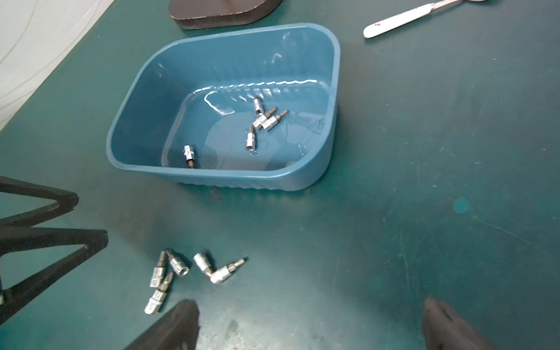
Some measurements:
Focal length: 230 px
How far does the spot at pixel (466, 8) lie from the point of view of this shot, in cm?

28.5 centimetres

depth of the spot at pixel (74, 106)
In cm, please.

46.1 centimetres

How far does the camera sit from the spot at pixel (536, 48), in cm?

23.4 centimetres

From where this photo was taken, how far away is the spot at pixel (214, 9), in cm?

42.2 centimetres

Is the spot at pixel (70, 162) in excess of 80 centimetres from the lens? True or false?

false

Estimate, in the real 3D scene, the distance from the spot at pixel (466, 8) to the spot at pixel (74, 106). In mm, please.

634 millimetres

